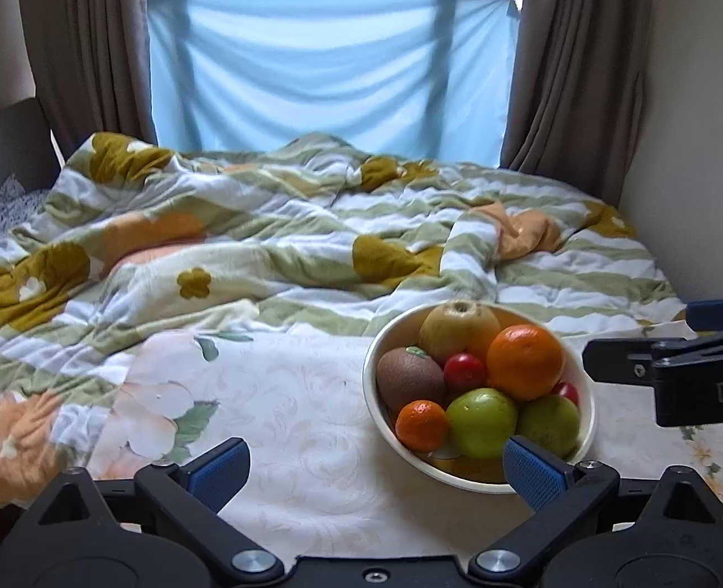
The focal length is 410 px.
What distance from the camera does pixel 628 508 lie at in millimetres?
75

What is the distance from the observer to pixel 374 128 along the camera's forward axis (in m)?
1.442

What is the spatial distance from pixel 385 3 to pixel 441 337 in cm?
132.8

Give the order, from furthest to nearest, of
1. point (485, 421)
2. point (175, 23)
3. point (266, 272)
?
point (175, 23)
point (266, 272)
point (485, 421)

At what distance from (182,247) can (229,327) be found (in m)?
0.244

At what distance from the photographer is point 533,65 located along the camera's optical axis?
1132 mm

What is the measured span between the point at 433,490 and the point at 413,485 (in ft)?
0.050

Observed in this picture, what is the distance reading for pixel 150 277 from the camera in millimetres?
707

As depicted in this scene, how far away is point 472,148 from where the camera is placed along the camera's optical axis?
1490 millimetres

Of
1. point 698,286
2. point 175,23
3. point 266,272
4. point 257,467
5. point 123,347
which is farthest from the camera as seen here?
point 175,23

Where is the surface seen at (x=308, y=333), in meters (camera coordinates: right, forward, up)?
(-0.082, 0.637, -0.060)

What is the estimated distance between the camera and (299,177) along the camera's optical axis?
1034mm

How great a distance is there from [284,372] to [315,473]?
0.347 ft

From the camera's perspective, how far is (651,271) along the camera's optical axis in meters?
0.815

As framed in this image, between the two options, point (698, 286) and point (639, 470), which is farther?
point (698, 286)

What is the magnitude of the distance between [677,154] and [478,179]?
0.634m

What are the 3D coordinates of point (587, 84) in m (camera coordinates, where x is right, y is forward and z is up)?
(0.743, 1.125, 0.737)

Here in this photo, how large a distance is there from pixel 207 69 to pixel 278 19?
316 millimetres

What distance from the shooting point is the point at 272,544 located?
0.784 ft

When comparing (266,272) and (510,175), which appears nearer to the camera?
(266,272)

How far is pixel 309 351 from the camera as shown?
15.17 inches

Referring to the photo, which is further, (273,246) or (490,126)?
(490,126)

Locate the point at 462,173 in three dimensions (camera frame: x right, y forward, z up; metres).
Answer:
(0.299, 1.189, 0.367)
